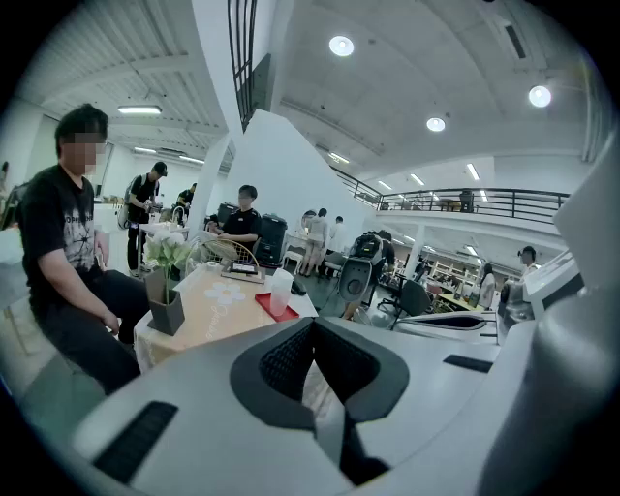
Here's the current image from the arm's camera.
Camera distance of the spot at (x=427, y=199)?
That's 14.1 feet.
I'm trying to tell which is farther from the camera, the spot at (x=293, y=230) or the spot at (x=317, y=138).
The spot at (x=317, y=138) is the farther one.
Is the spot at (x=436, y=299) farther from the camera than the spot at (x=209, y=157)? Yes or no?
No.
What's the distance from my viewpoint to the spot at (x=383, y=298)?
9.5 feet.
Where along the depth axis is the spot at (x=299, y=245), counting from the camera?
Approximately 11.1 feet.
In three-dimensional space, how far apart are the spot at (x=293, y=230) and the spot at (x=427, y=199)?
About 16.0 feet, straight-line.
